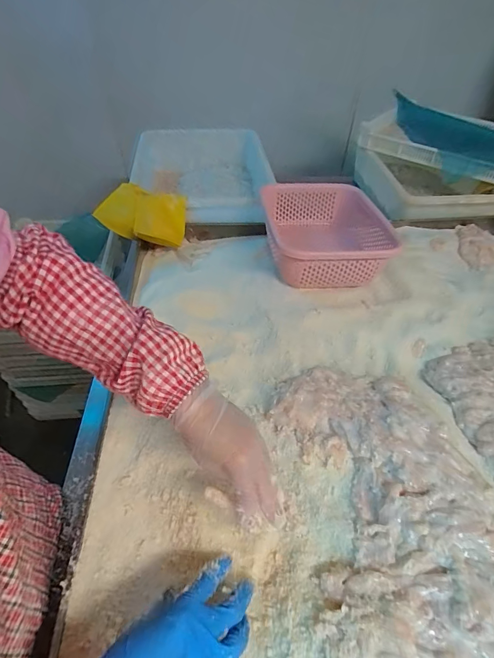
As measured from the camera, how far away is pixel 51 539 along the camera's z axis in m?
0.43

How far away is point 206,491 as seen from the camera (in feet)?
1.25

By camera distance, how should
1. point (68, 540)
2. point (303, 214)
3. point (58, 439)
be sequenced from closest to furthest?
point (68, 540)
point (303, 214)
point (58, 439)

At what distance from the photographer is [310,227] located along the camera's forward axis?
822mm

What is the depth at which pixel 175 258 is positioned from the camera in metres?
0.80

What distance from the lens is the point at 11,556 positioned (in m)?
0.30

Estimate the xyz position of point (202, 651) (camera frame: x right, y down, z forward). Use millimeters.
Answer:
(-38, 274, 298)

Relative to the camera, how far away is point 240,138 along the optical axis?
90.8 cm

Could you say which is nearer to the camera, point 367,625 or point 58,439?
point 367,625

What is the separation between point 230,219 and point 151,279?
232mm

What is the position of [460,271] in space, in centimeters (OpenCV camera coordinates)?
(45.8, -12.3, 75.4)

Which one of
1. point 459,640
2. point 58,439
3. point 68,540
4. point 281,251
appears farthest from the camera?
point 58,439

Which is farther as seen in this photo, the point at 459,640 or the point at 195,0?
the point at 195,0

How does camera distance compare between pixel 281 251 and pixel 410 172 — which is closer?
pixel 281 251

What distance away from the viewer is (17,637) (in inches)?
12.30

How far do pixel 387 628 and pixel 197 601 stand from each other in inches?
7.15

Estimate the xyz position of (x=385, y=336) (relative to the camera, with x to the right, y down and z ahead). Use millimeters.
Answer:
(250, 14, 632)

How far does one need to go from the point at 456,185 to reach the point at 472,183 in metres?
0.04

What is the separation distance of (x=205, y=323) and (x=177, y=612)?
0.44 m

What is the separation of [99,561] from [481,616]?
0.40 meters

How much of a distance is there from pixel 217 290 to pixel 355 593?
51.6 cm

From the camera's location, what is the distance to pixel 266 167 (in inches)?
38.57

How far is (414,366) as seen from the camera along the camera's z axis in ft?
2.01
